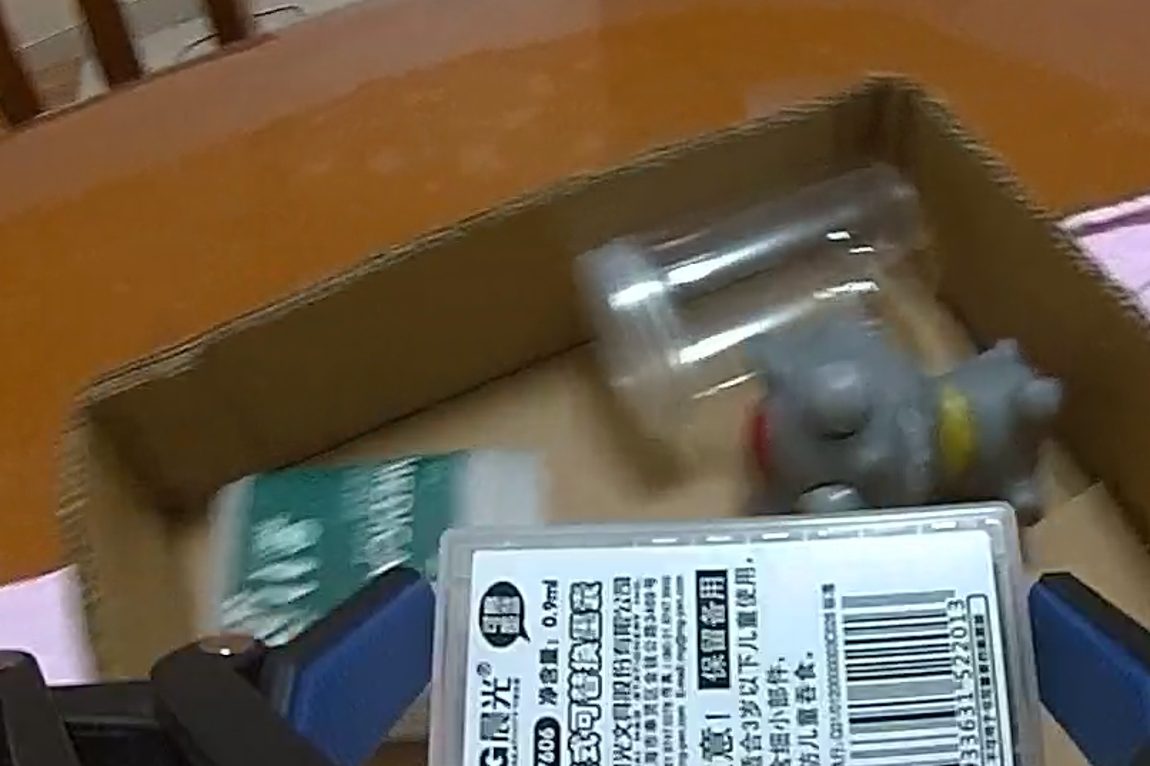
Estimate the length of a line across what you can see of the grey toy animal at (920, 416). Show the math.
Actual size: about 7.1 cm
Edge pixels: (754, 411), (1054, 420)
Size in the image = sqrt((1054 - 754)^2 + (420 - 411)^2) = 300 px
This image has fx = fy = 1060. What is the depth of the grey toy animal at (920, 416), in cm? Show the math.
Depth = focal length * actual size / size in the image = 1060 * 7.1 / 300 = 25.1 cm
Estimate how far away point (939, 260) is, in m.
0.32
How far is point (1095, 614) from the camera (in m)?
0.12
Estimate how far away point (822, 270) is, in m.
0.28
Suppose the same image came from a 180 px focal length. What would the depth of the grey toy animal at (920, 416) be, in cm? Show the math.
Depth = focal length * actual size / size in the image = 180 * 7.1 / 300 = 4.3 cm
